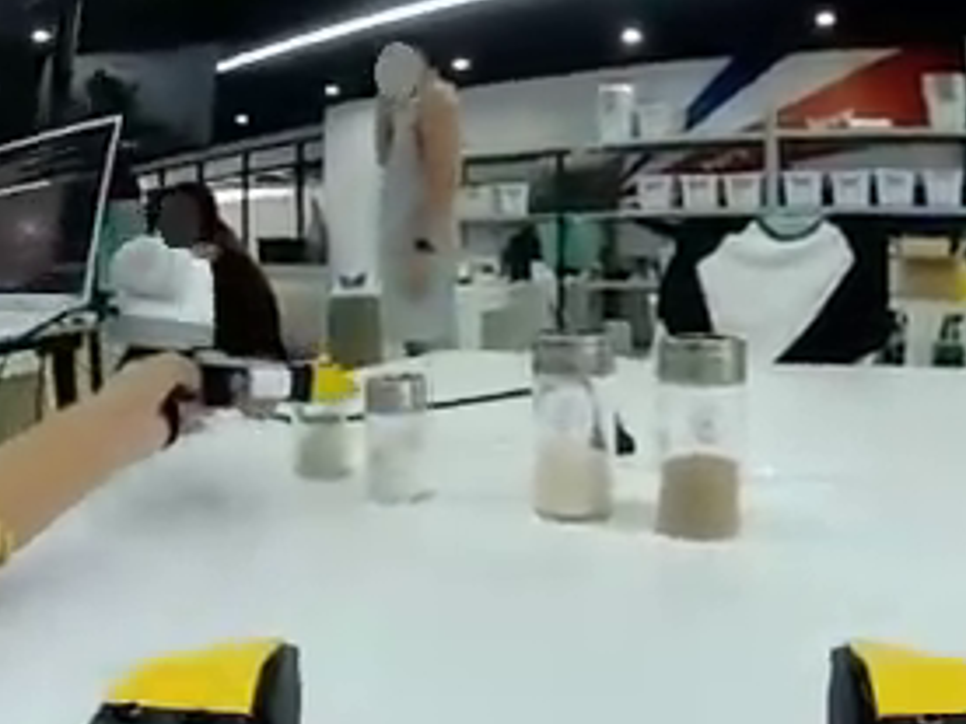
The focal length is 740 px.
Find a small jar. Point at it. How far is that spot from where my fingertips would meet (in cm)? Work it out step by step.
Where the fingertips would meet: pixel (625, 621), depth ≈ 12.8 cm
Small jar: pixel (698, 365), depth ≈ 43.3 cm
Forward = object depth − fingertip depth = 43.3 − 12.8 = 30.5 cm
Right of the fingertips ≈ 6.9 cm
Down from the fingertips ≈ -2.9 cm
Distance = √(forward² + right² + down²) = √(30.5² + 6.9² + (-2.9)²) = 31.4 cm
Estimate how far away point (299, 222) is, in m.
5.518
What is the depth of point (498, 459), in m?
0.641
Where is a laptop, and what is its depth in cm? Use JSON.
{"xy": [47, 183], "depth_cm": 79.1}
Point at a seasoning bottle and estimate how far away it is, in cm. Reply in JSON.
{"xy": [397, 400], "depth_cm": 51.0}
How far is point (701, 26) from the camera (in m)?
5.437
